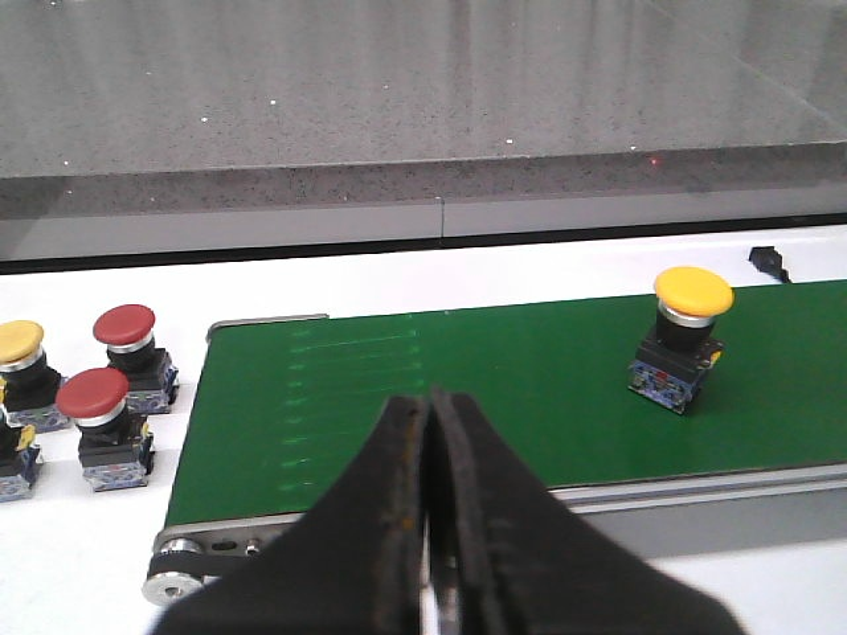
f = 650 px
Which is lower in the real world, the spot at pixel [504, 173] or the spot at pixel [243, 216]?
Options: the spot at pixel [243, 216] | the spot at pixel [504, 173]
the spot at pixel [243, 216]
